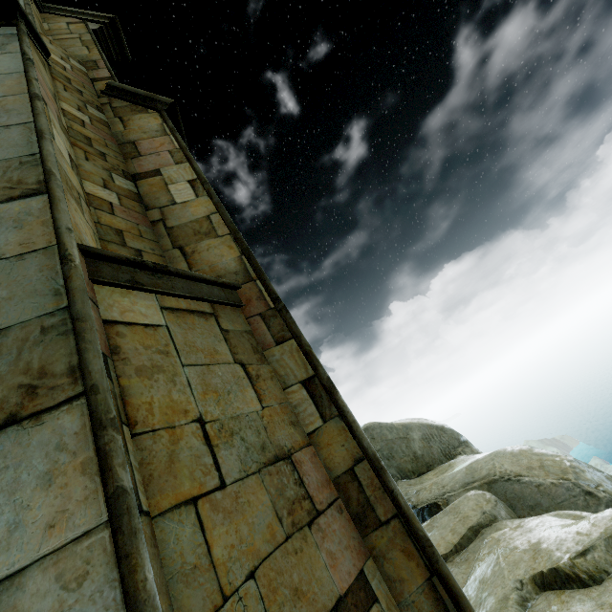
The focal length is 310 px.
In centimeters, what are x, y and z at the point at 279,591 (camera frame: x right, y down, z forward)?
(-14, 149, 159)

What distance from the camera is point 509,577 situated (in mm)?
2561

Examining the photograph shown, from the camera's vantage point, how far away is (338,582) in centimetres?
186

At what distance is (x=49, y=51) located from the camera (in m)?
4.91

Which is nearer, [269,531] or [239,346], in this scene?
[269,531]

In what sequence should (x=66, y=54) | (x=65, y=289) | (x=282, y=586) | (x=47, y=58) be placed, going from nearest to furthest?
(x=282, y=586) → (x=65, y=289) → (x=47, y=58) → (x=66, y=54)

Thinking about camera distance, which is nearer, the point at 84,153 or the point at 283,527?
the point at 283,527

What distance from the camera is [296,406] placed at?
107 inches

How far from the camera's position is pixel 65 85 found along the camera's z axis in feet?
15.9

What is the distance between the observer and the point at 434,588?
2102 mm

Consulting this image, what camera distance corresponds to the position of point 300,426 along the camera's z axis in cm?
262

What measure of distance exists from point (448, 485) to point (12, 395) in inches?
308

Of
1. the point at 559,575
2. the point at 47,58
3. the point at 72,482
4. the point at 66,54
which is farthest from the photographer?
the point at 66,54

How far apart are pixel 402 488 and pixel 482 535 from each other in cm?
401

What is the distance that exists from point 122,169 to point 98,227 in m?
1.71

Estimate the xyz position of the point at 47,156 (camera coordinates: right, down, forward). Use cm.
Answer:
(-201, -116, 237)

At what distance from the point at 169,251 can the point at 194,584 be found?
10.3 feet

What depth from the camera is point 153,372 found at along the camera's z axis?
197 centimetres

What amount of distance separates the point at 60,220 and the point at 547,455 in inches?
337

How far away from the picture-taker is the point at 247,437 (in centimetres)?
213

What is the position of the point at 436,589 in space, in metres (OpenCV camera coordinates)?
(0.90, 1.95, 2.10)

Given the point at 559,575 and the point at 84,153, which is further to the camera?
the point at 84,153

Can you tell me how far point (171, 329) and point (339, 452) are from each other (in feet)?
5.51
